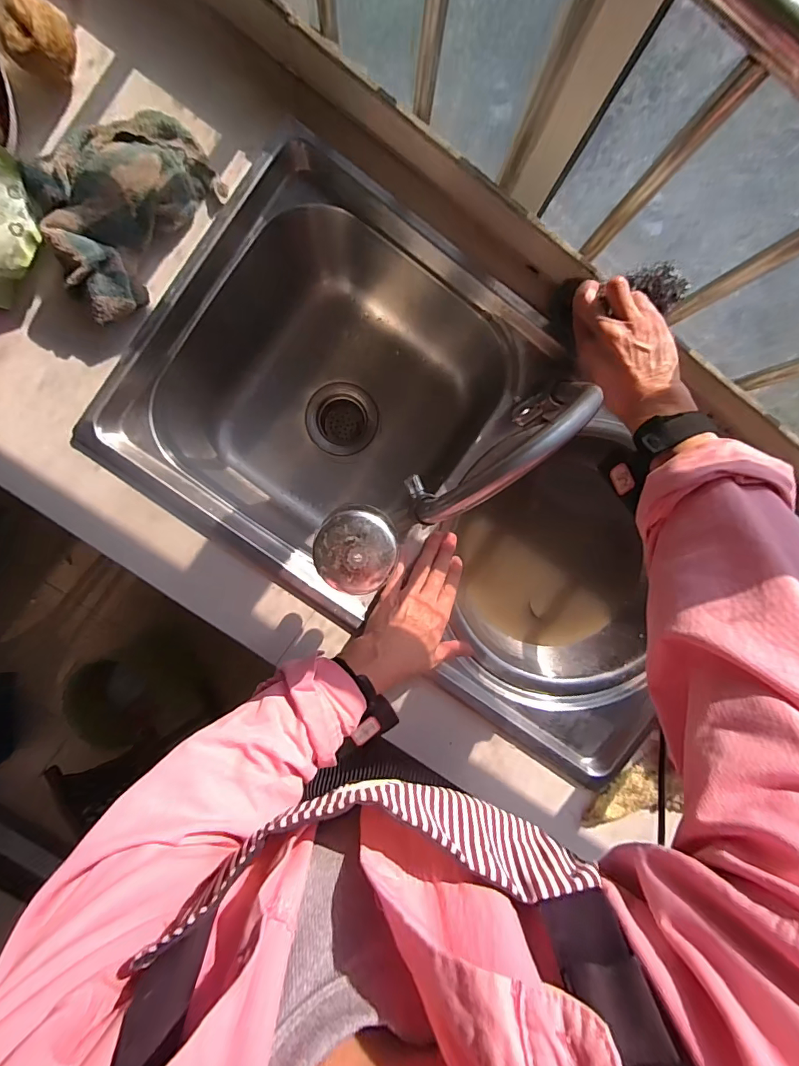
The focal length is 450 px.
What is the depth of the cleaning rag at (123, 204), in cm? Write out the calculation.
Endpoints: (52, 251), (208, 160)
Real size ≈ 17.9 cm
Apparent size = √((208 - 52)² + (251 - 160)²) = 181 px
Distance from the camera = focal length × real size / apparent size = 450 × 17.9 / 181 = 44.5 cm
